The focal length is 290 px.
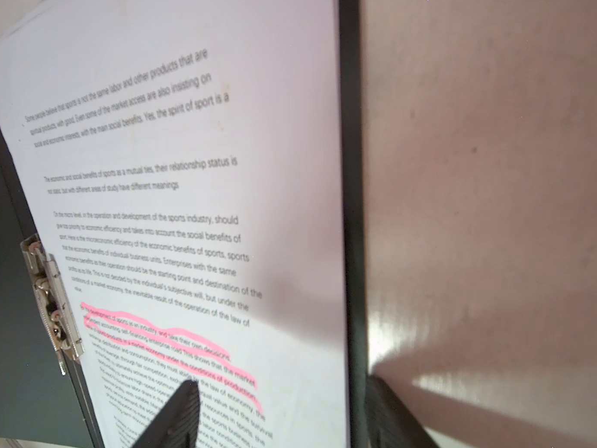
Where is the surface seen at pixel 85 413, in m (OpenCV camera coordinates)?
(-0.189, 0.158, 0.242)

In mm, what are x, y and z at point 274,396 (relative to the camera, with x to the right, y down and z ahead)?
(-11, 71, 126)

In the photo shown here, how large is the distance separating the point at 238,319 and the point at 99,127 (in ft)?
0.341

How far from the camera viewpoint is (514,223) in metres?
0.070

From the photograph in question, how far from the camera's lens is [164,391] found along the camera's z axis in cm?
16.7

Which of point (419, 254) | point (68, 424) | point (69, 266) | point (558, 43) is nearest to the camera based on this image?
point (558, 43)

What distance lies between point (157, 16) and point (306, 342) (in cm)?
12.2

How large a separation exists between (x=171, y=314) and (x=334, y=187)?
0.107 meters

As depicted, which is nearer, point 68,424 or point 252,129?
point 252,129

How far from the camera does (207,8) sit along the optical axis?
90mm

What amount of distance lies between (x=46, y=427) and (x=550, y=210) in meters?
0.412

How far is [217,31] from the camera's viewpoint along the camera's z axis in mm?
91

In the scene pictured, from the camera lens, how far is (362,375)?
10.2 cm

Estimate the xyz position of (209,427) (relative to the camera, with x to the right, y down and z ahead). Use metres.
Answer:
(-0.050, 0.105, 0.155)

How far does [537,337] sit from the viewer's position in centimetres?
7.5

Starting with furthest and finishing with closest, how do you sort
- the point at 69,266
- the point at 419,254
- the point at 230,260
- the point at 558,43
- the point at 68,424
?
the point at 68,424 > the point at 69,266 > the point at 230,260 > the point at 419,254 > the point at 558,43

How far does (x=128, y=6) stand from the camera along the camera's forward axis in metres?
0.105

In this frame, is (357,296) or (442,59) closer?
(442,59)

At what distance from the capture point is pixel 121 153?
125mm

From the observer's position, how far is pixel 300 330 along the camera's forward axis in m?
0.109

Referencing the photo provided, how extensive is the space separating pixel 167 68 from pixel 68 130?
0.264ft

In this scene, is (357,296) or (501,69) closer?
(501,69)
